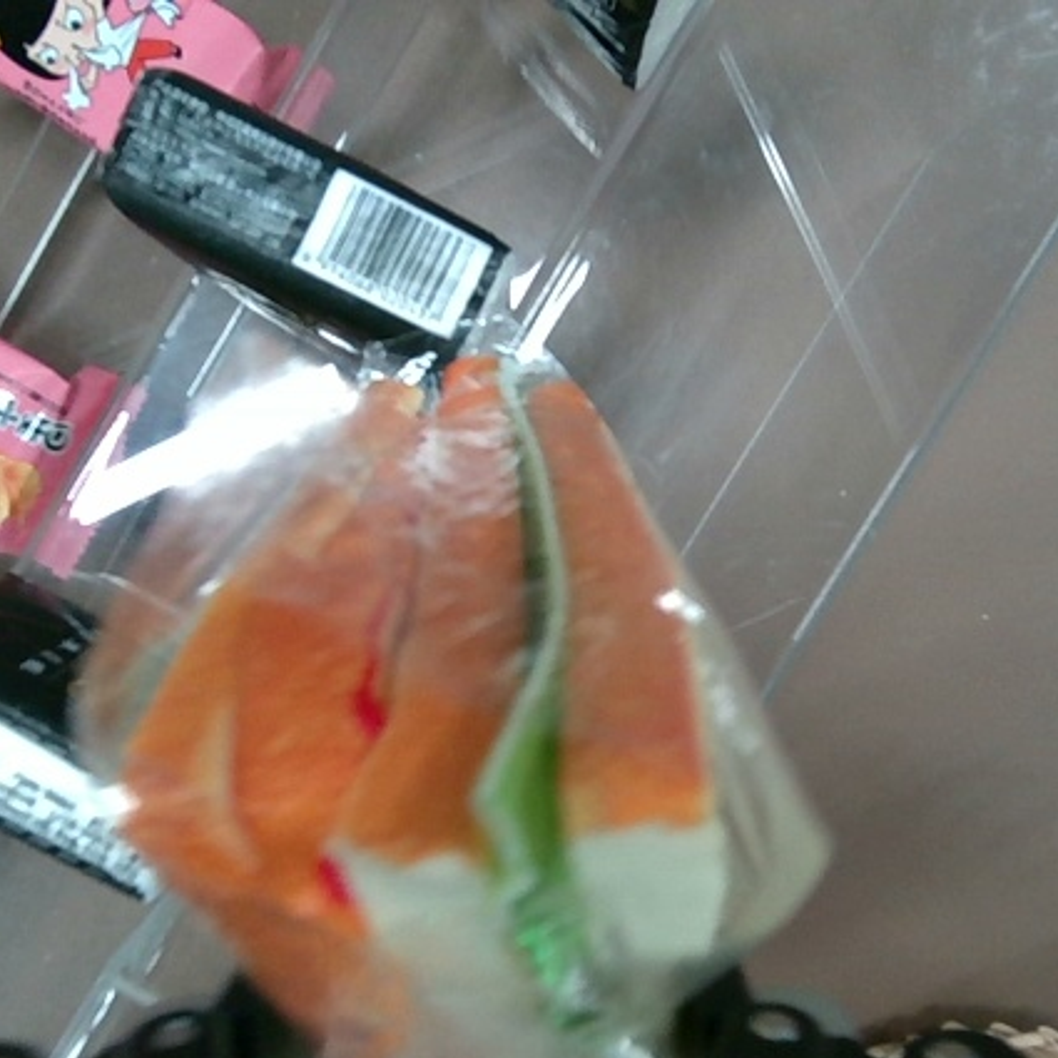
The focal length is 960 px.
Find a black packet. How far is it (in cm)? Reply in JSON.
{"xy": [342, 247], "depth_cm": 17.8}
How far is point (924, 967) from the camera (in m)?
0.341
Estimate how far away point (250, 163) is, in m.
0.176
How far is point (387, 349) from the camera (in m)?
0.186
